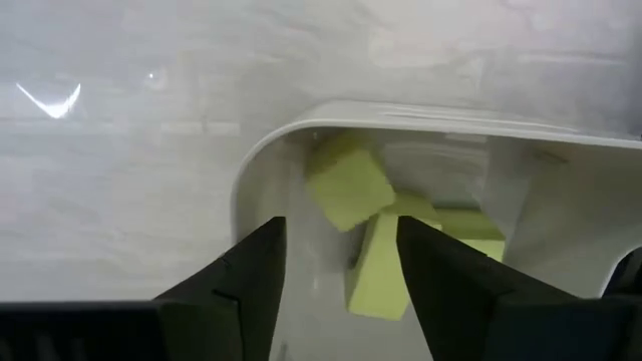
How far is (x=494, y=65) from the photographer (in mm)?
147

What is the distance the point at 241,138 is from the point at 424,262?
11.2 centimetres

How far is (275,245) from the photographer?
0.280 ft

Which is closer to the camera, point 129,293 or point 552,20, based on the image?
point 552,20

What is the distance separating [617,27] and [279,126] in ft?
0.506

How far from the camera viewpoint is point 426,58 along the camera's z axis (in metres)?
0.147

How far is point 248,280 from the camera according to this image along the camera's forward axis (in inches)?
2.59

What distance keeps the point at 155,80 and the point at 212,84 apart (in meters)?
0.028

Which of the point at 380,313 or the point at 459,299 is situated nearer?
the point at 459,299

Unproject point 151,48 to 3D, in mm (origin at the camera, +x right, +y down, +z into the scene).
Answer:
(-78, -61, 152)

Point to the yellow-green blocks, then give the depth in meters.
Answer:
[366, 212], 0.143 meters

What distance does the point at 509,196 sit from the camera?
0.555 feet

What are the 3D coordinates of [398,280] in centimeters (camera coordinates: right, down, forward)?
(3.9, 5.0, 15.8)

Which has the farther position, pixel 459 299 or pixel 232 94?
pixel 232 94

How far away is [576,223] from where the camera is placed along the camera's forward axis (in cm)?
14.2

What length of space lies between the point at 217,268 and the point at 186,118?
4.49 inches

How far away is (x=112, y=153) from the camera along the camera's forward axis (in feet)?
0.567

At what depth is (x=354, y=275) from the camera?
0.558 feet
